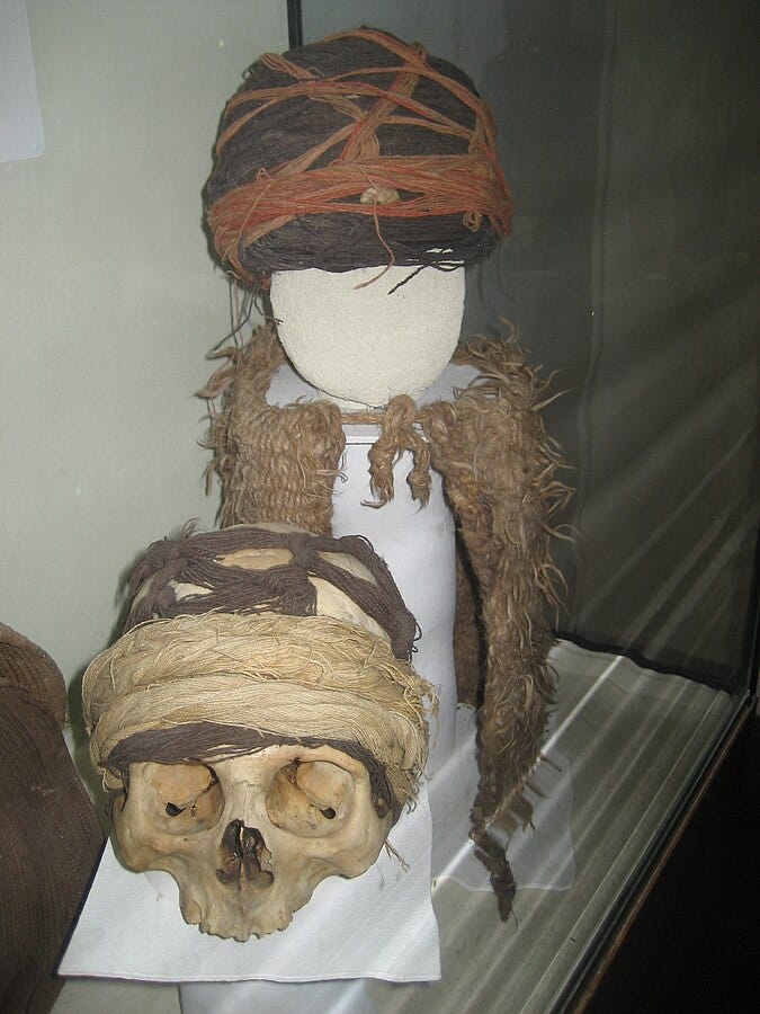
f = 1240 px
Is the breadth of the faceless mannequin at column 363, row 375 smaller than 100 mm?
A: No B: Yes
A
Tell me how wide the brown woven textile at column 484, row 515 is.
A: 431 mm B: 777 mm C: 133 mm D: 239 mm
D
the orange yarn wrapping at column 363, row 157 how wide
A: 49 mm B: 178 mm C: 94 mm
B
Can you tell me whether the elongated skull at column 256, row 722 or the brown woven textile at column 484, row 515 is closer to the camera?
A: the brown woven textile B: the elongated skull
B
